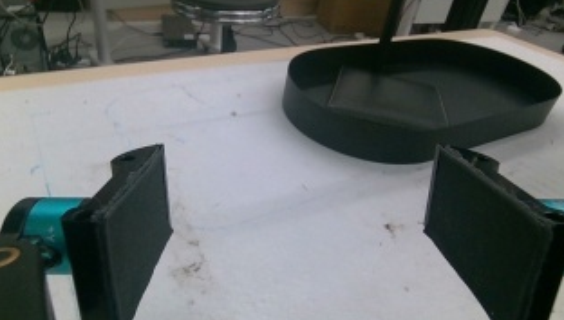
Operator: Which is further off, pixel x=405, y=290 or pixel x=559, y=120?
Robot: pixel x=559, y=120
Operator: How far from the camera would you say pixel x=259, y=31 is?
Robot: 2497 mm
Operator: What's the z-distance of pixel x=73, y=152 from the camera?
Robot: 256 mm
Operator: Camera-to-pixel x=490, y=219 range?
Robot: 85 mm
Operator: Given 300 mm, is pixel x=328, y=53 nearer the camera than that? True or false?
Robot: false
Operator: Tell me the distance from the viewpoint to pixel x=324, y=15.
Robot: 2726 mm
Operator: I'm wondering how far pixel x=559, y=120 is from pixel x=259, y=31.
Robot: 2273 mm
